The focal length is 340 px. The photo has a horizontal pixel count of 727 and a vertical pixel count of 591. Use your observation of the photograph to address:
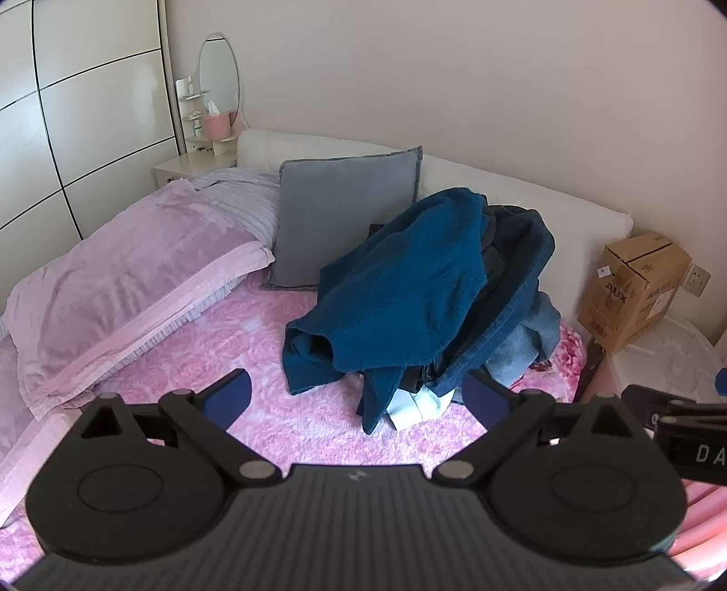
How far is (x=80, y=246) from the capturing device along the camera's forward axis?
28.64 inches

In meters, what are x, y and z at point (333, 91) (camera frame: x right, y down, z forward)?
(-0.093, -0.726, 1.082)

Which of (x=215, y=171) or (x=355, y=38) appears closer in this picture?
(x=355, y=38)

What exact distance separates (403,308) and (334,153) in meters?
0.705

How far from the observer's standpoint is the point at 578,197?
780 mm

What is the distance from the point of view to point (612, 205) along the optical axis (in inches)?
28.42

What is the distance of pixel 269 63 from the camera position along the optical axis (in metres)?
1.170

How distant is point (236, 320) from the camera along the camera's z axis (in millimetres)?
834

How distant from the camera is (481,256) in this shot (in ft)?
1.735

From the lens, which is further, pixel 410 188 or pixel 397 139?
pixel 397 139

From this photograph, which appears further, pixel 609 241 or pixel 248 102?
pixel 248 102

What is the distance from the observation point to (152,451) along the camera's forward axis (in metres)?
0.059

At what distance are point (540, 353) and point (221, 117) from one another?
1666mm

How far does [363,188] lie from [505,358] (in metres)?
0.531

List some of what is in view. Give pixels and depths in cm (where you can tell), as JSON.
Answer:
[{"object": "folded lilac blanket", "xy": [122, 282], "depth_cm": 66.8}, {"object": "grey cushion", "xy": [341, 218], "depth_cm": 84.4}, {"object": "pink flowered bedspread", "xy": [272, 363], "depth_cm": 72.5}, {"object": "white headboard", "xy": [545, 213]}, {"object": "teal-blue fleece garment", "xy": [409, 282], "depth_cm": 53.8}]

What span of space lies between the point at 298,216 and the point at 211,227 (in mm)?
231

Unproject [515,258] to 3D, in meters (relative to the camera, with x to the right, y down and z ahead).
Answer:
(0.280, -0.060, 0.566)

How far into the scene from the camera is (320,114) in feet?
3.835
